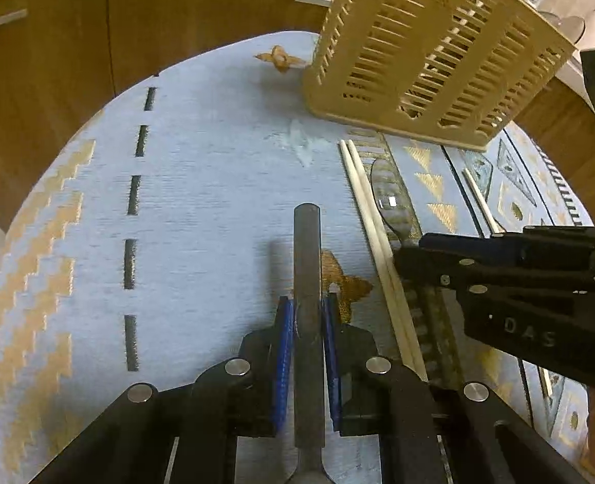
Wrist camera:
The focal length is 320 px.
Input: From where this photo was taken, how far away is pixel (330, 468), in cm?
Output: ~12.0 cm
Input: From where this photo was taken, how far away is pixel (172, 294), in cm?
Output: ~14.1 cm
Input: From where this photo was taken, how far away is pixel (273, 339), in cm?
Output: ~9.8 cm
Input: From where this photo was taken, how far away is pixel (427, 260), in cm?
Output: ~14.8 cm
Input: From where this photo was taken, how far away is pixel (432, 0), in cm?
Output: ~12.7 cm
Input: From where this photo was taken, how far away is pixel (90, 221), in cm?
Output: ~14.4 cm
